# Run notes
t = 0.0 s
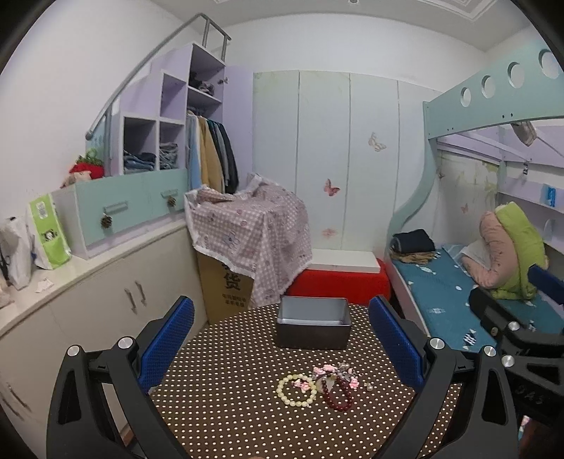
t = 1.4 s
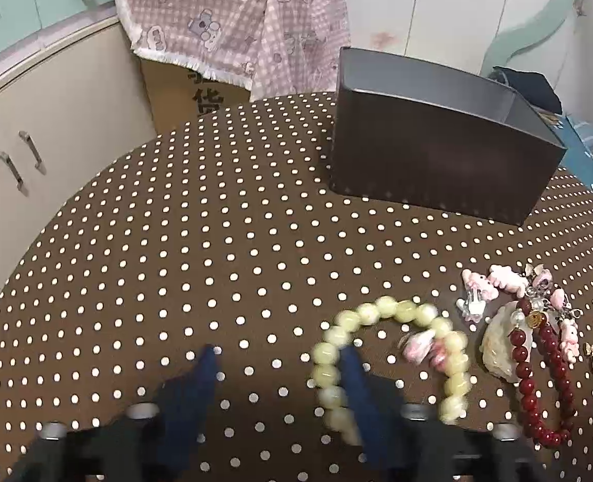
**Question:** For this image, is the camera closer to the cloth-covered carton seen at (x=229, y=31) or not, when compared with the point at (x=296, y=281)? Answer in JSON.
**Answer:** {"result": false}

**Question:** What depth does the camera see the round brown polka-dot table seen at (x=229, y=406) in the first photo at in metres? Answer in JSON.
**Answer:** {"result_m": 0.26}

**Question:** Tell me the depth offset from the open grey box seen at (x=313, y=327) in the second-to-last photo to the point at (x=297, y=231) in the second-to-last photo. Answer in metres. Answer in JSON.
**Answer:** {"result_m": 1.08}

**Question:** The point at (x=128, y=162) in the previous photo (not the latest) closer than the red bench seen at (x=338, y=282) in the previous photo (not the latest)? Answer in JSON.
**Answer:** {"result": true}

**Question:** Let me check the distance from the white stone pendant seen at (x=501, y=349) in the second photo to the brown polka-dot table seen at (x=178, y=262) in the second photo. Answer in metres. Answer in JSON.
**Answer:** {"result_m": 0.16}

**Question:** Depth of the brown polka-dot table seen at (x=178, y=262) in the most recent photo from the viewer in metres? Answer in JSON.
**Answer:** {"result_m": 0.16}

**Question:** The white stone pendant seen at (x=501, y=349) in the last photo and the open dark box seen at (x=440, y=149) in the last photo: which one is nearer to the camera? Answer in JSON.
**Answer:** {"result": "white stone pendant"}

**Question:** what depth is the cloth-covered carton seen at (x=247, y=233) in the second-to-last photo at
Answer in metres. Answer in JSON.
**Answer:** {"result_m": 1.02}

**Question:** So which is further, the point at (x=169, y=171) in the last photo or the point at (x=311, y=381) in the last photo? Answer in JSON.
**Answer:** {"result": "point at (x=169, y=171) in the last photo"}

